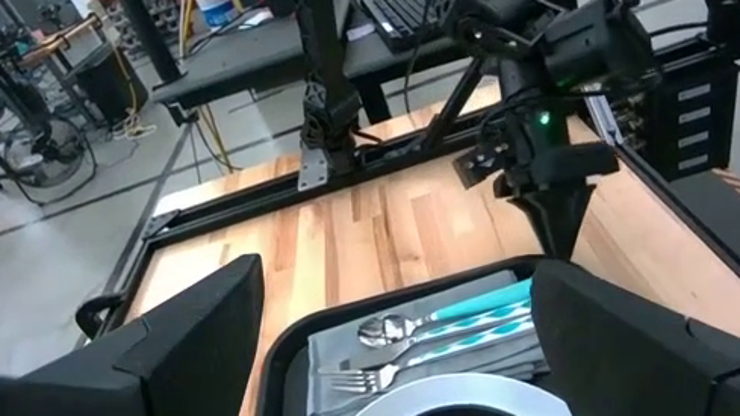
Operator: The surface at (544,152) from the surface at (100,9), distance?
Robot: Approximately 4.744 m.
Operator: Compute the norm of the vector from the surface at (241,188) to the surface at (114,59).
Robot: Roughly 3.789 m in a straight line.
Operator: Depth of the surface at (544,152) from the viewer?
Robot: It's 0.437 m away.
Operator: Would you say the surface at (100,9) is behind the surface at (161,77), depth-wise, from the camera's view?
Robot: yes
Operator: Which is nearer to the camera, would you say: the surface at (506,365) or the surface at (114,59)?
Robot: The surface at (506,365) is closer to the camera.
